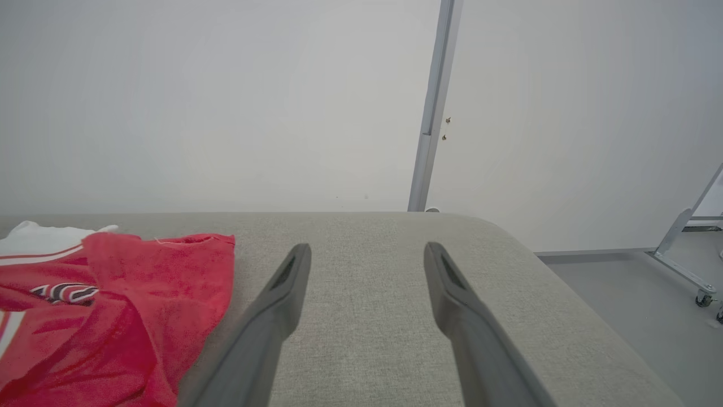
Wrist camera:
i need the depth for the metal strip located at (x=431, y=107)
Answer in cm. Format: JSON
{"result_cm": 61.1}
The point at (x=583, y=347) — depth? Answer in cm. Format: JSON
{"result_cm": 25.3}
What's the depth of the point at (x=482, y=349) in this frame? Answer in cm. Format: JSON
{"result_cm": 6.7}
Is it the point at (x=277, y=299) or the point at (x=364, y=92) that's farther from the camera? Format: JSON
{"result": "point at (x=364, y=92)"}
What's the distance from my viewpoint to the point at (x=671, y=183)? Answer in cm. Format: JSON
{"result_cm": 84.6}
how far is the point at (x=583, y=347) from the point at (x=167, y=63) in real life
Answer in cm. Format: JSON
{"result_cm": 68.2}
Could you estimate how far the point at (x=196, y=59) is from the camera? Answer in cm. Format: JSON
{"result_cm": 45.5}
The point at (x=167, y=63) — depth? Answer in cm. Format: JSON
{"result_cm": 45.1}
